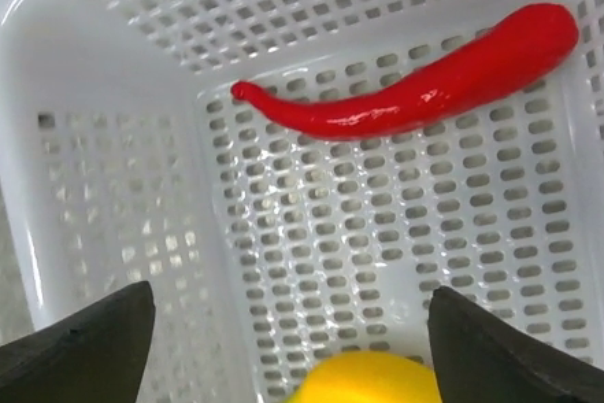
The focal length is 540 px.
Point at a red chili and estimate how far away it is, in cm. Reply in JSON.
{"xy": [537, 36], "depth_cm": 21.9}
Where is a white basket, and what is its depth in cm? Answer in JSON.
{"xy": [567, 202], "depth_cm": 25.1}
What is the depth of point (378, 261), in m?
0.278
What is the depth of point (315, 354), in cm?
29.5
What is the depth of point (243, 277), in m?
0.301
